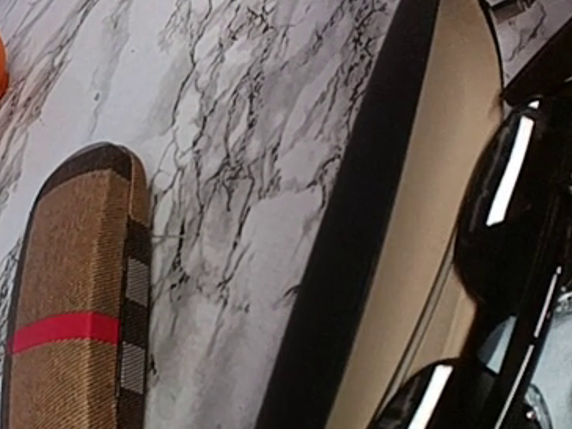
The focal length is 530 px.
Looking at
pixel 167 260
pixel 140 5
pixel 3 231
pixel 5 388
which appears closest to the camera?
pixel 5 388

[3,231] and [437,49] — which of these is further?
[3,231]

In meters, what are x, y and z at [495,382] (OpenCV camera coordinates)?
(0.045, 0.035, 0.104)

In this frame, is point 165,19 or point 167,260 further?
point 165,19

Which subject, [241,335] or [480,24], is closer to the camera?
[480,24]

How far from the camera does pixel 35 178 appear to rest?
0.941ft

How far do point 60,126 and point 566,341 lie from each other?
28.5cm

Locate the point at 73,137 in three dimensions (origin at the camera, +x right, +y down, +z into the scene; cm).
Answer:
(-12.0, -4.5, 28.2)

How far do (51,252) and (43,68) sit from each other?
22.0cm

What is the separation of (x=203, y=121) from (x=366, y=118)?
0.492 ft

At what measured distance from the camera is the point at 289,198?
7.50 inches

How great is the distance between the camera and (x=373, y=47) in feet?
0.661

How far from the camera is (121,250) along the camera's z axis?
18.7cm

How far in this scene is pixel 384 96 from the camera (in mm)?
92

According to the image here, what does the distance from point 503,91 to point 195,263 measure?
0.125m

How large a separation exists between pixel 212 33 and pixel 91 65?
0.324 ft

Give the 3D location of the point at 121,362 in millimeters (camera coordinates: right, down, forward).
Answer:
(-55, 50, 168)

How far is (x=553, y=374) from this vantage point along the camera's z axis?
0.111 m

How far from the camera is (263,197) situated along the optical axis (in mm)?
196

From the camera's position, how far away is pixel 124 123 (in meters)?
0.261

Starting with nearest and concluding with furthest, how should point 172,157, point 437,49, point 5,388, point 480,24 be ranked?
1. point 437,49
2. point 480,24
3. point 5,388
4. point 172,157

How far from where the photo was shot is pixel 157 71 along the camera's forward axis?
0.267 metres

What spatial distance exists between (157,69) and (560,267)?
225 mm
